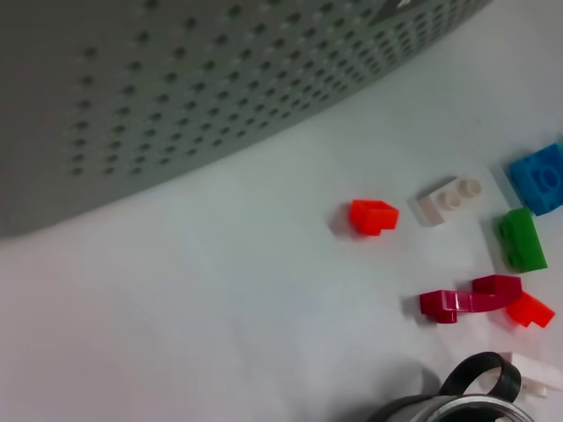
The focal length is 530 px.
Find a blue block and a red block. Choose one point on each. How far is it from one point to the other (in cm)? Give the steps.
Blue block: pixel (537, 175), depth: about 28.5 cm
Red block: pixel (372, 217), depth: about 23.5 cm
Offset in the image plane: about 9.8 cm
Depth offset = 28.5 - 23.5 = 5.0 cm
Total distance = sqrt(offset in the image plane^2 + depth offset^2) = sqrt(9.8^2 + 5.0^2) = 11.0 cm
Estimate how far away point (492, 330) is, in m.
0.258
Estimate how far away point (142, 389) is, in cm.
19.4
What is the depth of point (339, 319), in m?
0.230
